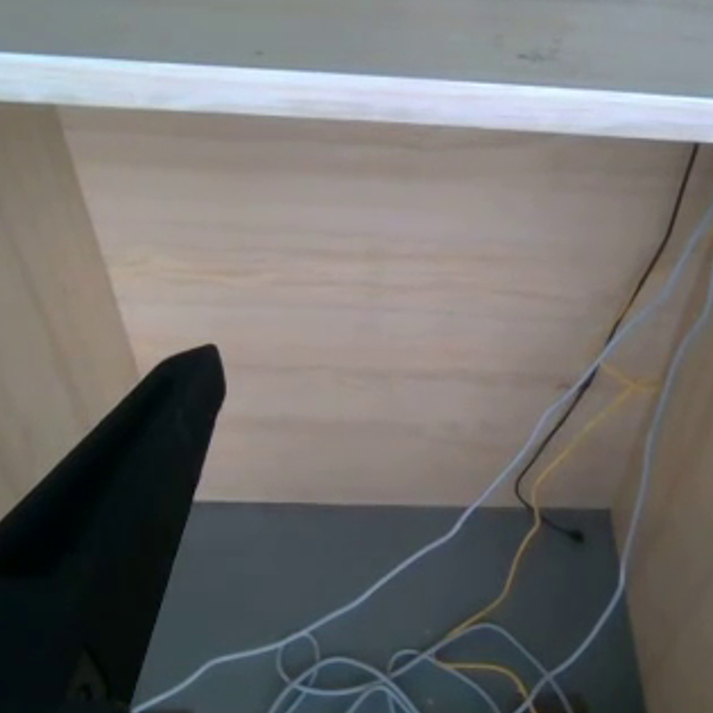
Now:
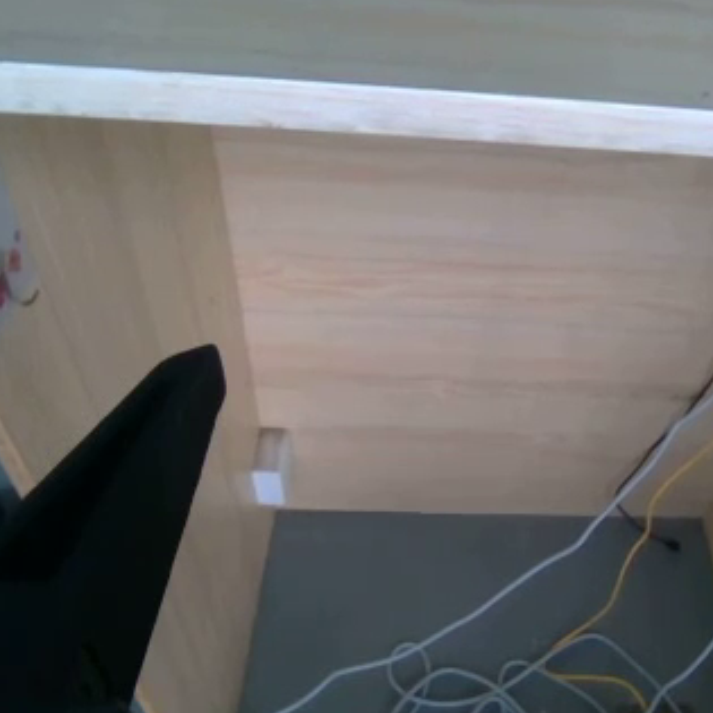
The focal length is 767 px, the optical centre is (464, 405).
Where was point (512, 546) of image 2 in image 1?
[414, 536]
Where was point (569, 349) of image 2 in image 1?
[447, 337]
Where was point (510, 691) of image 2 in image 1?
[397, 680]
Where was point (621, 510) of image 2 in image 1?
[520, 500]
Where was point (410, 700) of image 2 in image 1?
[295, 689]
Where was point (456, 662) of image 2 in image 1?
[344, 650]
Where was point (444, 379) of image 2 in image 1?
[328, 367]
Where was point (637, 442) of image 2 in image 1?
[531, 432]
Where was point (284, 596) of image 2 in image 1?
[180, 583]
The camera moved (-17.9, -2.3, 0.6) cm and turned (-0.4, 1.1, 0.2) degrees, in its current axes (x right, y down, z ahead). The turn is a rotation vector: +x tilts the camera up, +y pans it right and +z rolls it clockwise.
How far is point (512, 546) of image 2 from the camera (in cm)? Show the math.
In image 1: (414, 536)
Lens distortion: small
Corrected for the turn = (414, 536) rotated by (0.4, -1.1, -0.2) degrees = (400, 531)
Disparity in x = 400 - 512 = -112 px
Pixels from centre = 400 - 464 = -64 px
Depth = (focal length × move right - pixels from centre × move ahead) / disparity = (767 × (-17.9) - (-64) × 0.6) / (-112) = (-13729.3 - (-38.4)) / (-112) = -13690.9 / (-112) = 122.2 cm
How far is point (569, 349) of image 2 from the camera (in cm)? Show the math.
In image 1: (447, 337)
Lens distortion: small
Corrected for the turn = (447, 337) rotated by (0.4, -1.1, -0.2) degrees = (432, 332)
Disparity in x = 432 - 569 = -137 px
Pixels from centre = 432 - 464 = -32 px
Depth = (focal length × move right - pixels from centre × move ahead) / disparity = (767 × (-17.9) - (-32) × 0.6) / (-137) = (-13729.3 - (-19.2)) / (-137) = -13710.1 / (-137) = 100.1 cm
